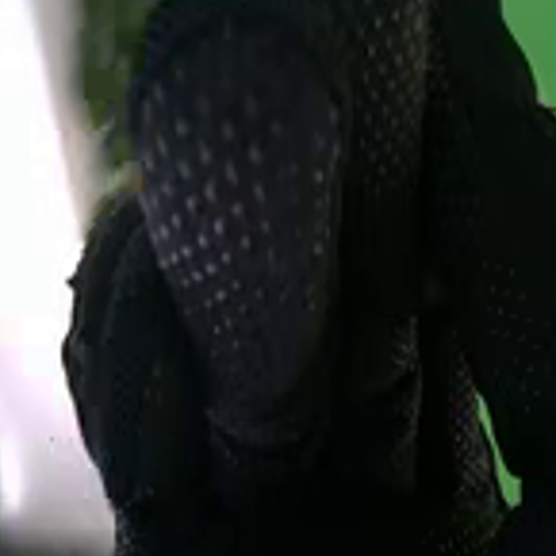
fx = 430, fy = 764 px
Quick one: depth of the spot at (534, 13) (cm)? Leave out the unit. 106.6
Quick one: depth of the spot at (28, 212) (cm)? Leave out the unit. 298.9
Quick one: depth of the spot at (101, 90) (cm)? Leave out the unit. 296.5
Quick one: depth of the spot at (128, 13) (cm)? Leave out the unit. 285.9
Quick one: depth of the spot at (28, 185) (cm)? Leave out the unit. 295.6
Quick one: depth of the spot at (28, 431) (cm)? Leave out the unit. 328.9
